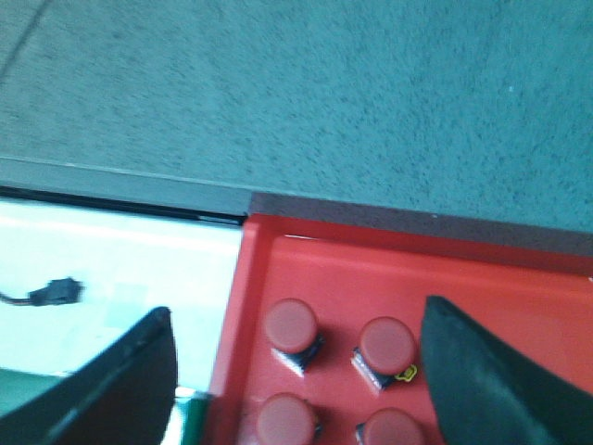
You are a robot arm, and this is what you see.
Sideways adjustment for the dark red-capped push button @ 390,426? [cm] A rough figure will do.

6cm right

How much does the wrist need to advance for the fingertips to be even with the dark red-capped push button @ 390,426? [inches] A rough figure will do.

roughly 5in

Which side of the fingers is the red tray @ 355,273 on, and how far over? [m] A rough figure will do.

0.05m right

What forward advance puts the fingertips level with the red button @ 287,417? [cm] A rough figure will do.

roughly 13cm

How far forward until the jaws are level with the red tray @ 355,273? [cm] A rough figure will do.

roughly 27cm

